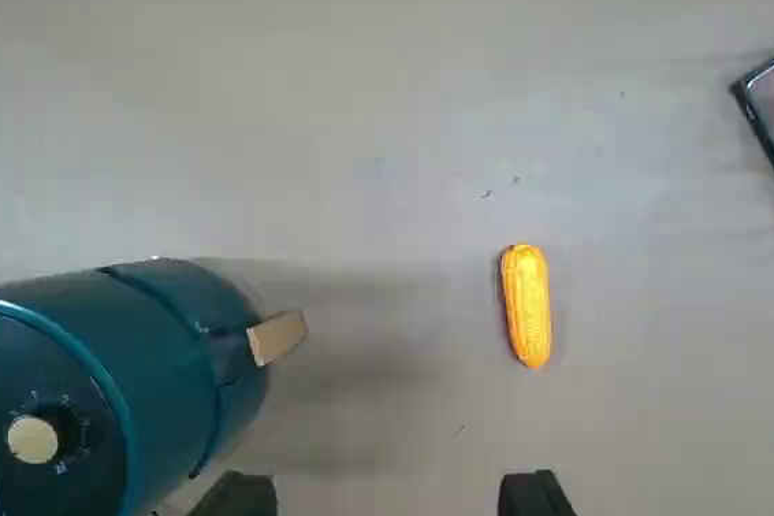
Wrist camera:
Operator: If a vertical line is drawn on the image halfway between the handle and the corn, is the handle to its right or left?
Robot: Left.
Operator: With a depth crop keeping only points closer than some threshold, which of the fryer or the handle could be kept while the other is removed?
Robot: The fryer.
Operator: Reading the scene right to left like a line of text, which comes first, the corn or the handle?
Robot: The corn.
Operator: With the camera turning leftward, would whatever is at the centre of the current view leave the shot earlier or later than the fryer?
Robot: Earlier.
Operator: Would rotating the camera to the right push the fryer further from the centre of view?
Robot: Yes.
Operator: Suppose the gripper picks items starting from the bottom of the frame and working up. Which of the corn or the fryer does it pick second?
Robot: The corn.
